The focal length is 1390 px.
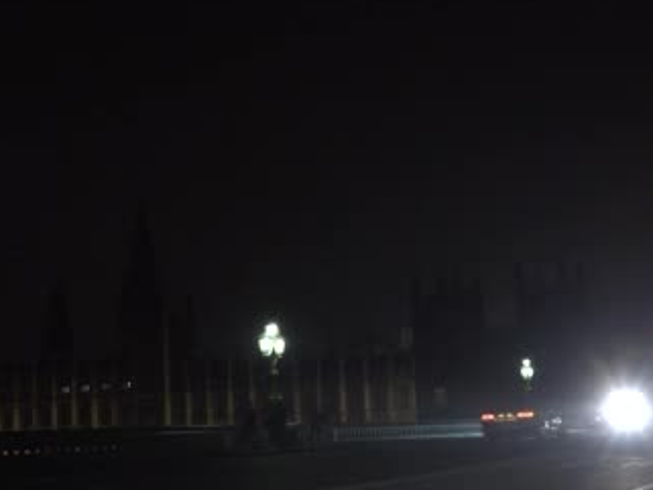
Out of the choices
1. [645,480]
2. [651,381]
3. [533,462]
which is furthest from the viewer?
[651,381]

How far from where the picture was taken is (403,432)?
71904mm

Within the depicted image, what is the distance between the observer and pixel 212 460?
149 ft

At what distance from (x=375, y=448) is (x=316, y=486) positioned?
2481 centimetres

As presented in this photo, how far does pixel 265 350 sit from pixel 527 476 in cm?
1915

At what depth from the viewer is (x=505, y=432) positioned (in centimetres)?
5936

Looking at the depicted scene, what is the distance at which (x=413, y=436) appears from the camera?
7141 centimetres

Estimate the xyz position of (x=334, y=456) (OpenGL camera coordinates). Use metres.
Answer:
(0.27, -6.96, -45.57)

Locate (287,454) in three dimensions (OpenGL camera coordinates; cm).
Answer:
(-138, -747, -4935)

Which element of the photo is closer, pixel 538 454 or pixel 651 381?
pixel 538 454

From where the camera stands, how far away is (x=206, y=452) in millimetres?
49109

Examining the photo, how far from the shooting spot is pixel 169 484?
30.4 metres

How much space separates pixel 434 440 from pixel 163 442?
1821cm

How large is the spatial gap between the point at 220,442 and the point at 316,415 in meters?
6.97

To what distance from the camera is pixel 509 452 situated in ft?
148

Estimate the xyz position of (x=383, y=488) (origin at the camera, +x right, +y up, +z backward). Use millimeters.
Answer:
(1118, -4793, -27201)

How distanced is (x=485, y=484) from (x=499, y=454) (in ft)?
50.7

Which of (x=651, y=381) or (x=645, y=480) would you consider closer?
(x=645, y=480)

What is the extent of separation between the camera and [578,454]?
1663 inches

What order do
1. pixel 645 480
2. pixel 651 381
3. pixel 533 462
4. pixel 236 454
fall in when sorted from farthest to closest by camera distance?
1. pixel 651 381
2. pixel 236 454
3. pixel 533 462
4. pixel 645 480

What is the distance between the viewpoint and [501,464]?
36942 millimetres

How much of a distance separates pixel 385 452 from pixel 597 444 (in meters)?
8.69

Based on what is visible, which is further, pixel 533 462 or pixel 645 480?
pixel 533 462
